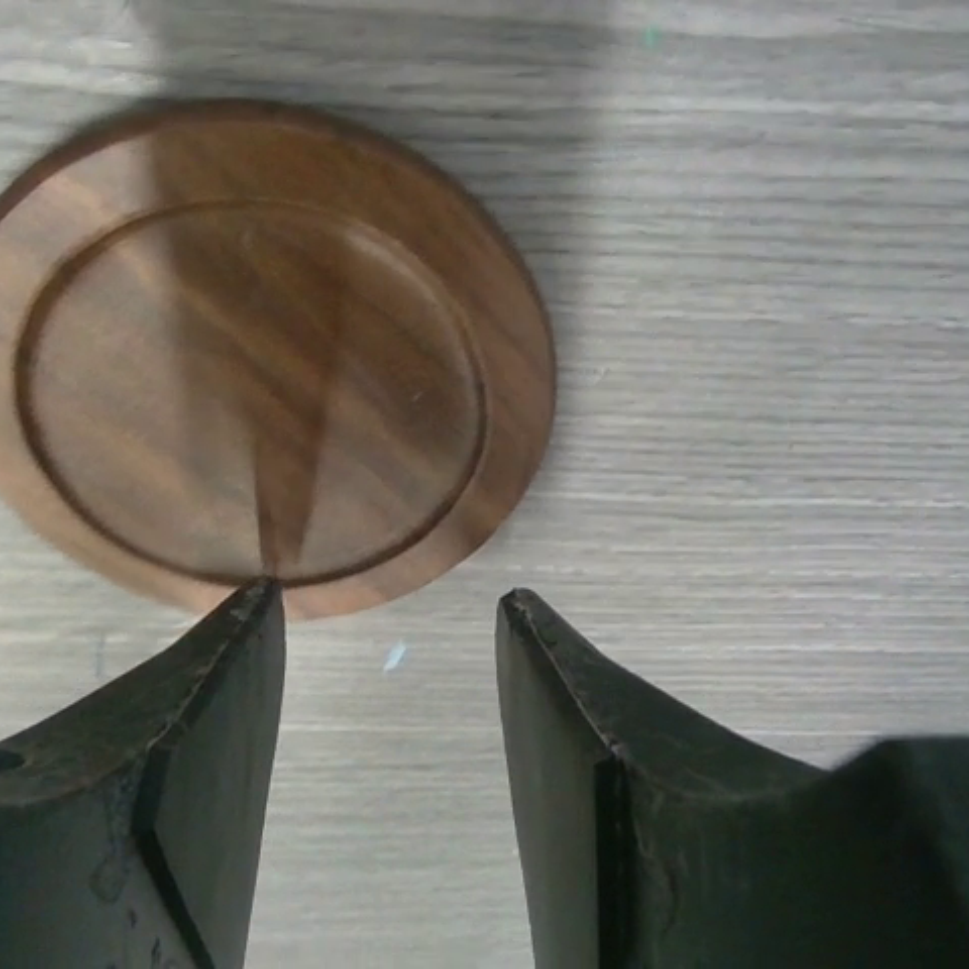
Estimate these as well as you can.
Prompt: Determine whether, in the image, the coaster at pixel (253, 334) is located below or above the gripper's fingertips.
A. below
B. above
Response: B.

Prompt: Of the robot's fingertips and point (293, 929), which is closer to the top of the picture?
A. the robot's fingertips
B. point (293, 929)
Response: A.

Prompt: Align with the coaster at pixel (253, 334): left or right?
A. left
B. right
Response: A.

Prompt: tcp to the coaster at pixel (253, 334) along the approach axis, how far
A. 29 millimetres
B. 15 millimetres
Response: B.

